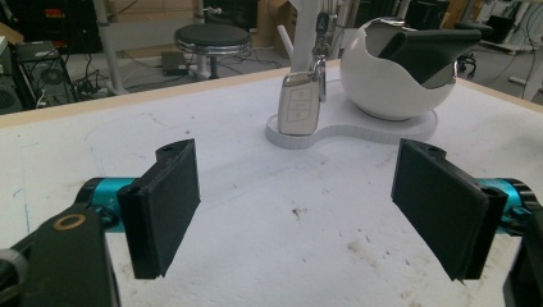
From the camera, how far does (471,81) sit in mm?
2618

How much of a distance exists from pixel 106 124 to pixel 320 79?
0.235m

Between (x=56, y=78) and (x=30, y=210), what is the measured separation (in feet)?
4.762

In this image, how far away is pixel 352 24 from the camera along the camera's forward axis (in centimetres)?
222.6

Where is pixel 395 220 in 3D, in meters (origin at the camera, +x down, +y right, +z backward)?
(0.055, 0.102, -0.228)

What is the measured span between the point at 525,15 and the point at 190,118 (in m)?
4.582

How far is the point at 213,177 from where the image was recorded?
0.825 ft

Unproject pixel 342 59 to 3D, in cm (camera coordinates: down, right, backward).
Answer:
(-11.8, 8.8, -34.6)

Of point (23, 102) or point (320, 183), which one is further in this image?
point (23, 102)

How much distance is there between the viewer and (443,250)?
8.1 centimetres

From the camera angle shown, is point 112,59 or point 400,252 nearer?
point 400,252

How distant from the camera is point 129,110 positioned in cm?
33.4

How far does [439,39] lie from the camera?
27.8 centimetres

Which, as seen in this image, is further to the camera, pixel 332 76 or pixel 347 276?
pixel 332 76

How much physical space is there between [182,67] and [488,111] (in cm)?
199.8

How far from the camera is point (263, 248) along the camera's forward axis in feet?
0.644

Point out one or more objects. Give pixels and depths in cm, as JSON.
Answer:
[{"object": "round white bowl-like holder", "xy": [384, 83], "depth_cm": 29.9}, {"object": "silver car key fob", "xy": [297, 109], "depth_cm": 28.0}, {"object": "white base plate", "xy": [359, 131], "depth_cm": 32.6}]

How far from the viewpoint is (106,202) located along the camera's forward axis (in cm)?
7.5
